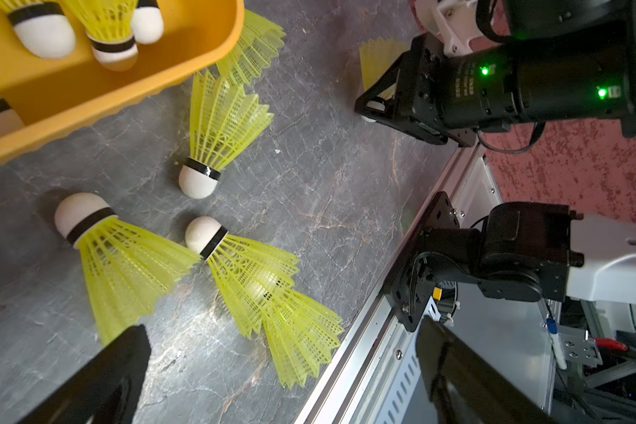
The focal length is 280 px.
The segment joining the neon yellow-green shuttlecock located at (302, 327) and the orange-yellow plastic storage box located at (60, 93) has a length of 8.6 inches.
The z-distance from the camera to the orange-yellow plastic storage box is 6.8 inches.
Side to side, the width of the neon yellow-green shuttlecock located at (302, 327) is about 2.2 inches.
From the lens, the neon yellow-green shuttlecock located at (302, 327) is about 8.2 inches away.
